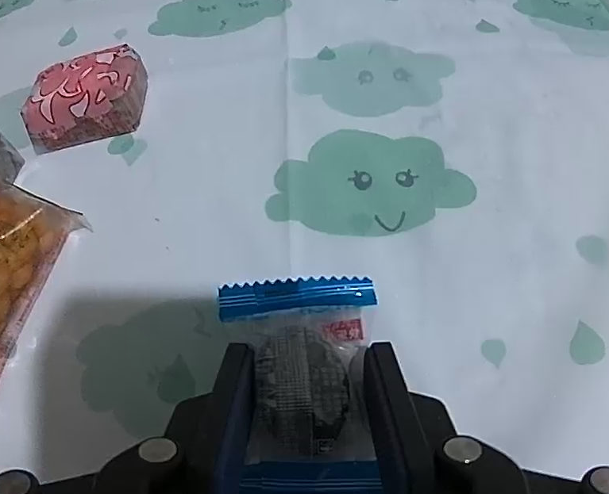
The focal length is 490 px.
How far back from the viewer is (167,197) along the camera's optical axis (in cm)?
16.5

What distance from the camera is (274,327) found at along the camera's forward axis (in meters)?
0.12

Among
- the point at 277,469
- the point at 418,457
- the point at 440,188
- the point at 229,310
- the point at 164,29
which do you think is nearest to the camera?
the point at 418,457

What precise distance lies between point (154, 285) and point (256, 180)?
49 millimetres

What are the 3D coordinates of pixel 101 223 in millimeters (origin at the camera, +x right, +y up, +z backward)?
(-72, 8, -162)

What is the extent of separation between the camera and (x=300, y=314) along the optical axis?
4.89 inches

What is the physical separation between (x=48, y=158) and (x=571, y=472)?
0.712 ft

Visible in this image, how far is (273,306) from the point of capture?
0.412 ft

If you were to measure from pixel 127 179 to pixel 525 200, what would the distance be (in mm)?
141

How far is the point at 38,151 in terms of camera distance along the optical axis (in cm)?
18.2

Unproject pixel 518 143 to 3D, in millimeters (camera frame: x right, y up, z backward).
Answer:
(78, 37, -162)

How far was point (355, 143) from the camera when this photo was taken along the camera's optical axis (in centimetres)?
16.8

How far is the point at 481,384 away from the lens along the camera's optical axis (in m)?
0.12

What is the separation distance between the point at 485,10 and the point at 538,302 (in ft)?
0.50

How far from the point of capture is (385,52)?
193 millimetres

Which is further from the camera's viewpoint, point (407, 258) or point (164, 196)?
point (164, 196)

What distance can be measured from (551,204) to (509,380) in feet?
0.21

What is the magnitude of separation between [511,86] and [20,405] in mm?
214

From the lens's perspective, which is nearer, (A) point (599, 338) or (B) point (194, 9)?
(A) point (599, 338)

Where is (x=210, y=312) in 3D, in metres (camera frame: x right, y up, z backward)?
(-0.028, -0.020, -0.141)

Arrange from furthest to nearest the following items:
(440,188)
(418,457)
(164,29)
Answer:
(164,29) → (440,188) → (418,457)

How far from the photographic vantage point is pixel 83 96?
6.56 inches

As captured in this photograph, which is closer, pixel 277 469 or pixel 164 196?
pixel 277 469
